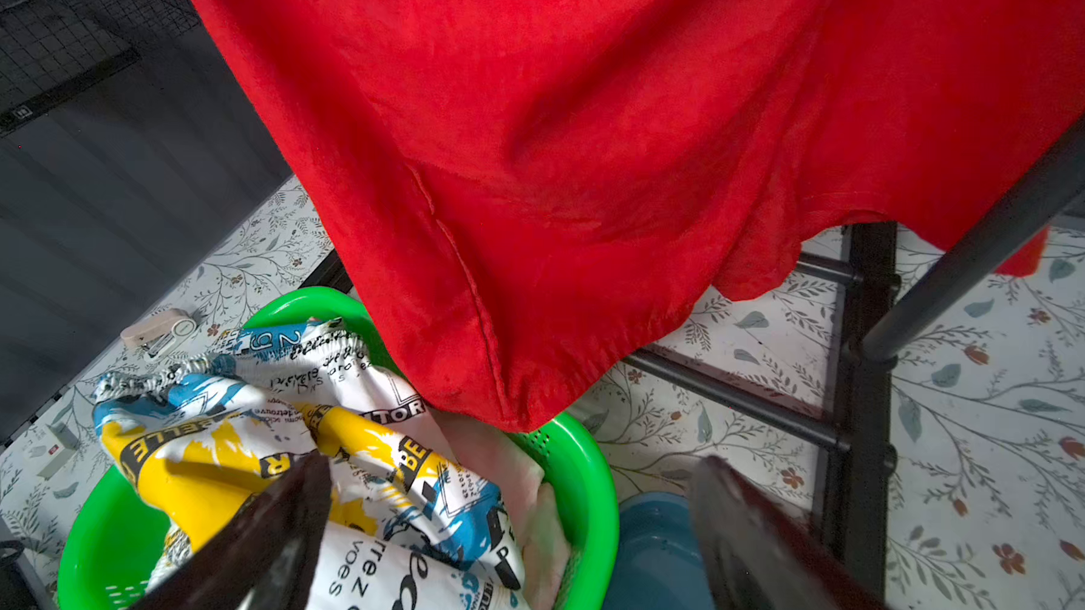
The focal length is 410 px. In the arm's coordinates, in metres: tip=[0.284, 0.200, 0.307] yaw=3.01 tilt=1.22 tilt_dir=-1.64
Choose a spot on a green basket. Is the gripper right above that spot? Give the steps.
Green basket: at (114, 547)
Where the gripper would land: (575, 583)
Gap right in the picture: about -0.352 m
Gap up in the picture: about 0.025 m
Picture right, in the arm's axes = (cos(yaw), sin(yaw)) = (cos(3.01), sin(3.01)) = (-0.991, 0.131)
Picture up, in the arm's axes = (-sin(yaw), cos(yaw)) = (-0.131, -0.991)
Move = gap right * picture right + gap up * picture up = -0.352 * (-0.991, 0.131) + 0.025 * (-0.131, -0.991) = (0.346, -0.071) m
New position = tip + move = (0.284, 0.200) + (0.346, -0.071) = (0.630, 0.129) m
Length of the move = sqrt(0.346^2 + (-0.071)^2) = 0.353 m
Lined up (within 0.02 m)? 0.353 >= 0.02, so no
